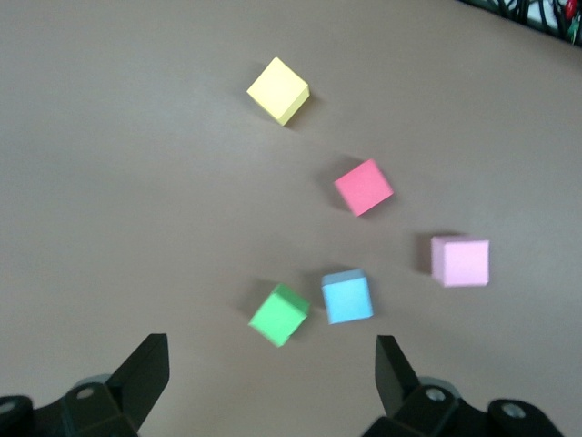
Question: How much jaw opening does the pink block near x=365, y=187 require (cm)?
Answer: ~6.2 cm

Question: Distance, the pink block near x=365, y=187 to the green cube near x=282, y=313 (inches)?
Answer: ~8.7 in

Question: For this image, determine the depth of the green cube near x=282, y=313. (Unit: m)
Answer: ~0.524 m

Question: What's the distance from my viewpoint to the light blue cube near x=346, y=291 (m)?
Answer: ~0.514 m

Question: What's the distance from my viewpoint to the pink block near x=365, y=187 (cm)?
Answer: ~49.7 cm

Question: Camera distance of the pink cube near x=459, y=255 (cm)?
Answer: ~49.5 cm

